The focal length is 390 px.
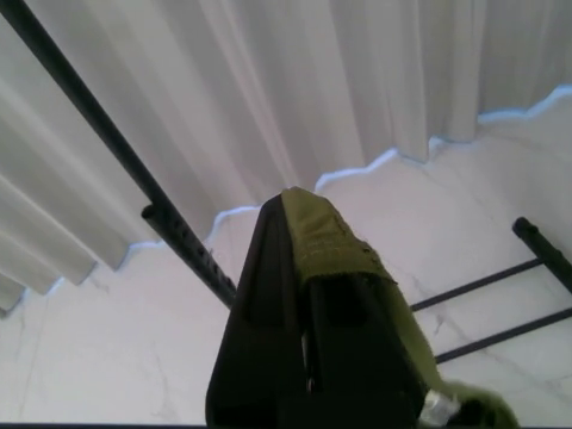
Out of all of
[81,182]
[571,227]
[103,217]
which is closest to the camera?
[571,227]

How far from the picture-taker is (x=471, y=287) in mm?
1070

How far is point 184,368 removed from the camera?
3.790ft

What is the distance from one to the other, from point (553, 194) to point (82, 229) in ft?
5.002

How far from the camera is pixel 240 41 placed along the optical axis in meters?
0.985

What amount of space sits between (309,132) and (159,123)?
1.586ft

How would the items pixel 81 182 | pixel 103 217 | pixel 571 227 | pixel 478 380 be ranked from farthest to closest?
pixel 103 217
pixel 81 182
pixel 571 227
pixel 478 380

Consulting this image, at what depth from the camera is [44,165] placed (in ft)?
3.764

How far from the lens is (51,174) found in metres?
1.179

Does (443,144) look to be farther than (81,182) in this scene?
Yes

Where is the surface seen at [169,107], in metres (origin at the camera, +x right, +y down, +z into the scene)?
(-0.341, -0.314, 1.111)

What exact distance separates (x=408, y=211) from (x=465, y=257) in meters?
0.232

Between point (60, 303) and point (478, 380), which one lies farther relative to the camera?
point (60, 303)

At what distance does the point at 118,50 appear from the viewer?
3.127 feet

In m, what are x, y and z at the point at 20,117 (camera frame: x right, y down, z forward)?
(-0.726, -0.267, 0.999)

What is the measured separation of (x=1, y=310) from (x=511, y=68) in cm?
205.5

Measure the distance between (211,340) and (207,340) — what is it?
1.3 centimetres

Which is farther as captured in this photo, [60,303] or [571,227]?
[60,303]

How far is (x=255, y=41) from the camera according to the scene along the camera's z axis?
1.004 m

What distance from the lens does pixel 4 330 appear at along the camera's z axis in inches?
56.46

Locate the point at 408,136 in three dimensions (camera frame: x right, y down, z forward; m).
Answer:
(0.414, -0.266, 1.346)

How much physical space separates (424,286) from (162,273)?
896mm

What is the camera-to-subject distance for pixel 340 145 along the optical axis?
1366mm
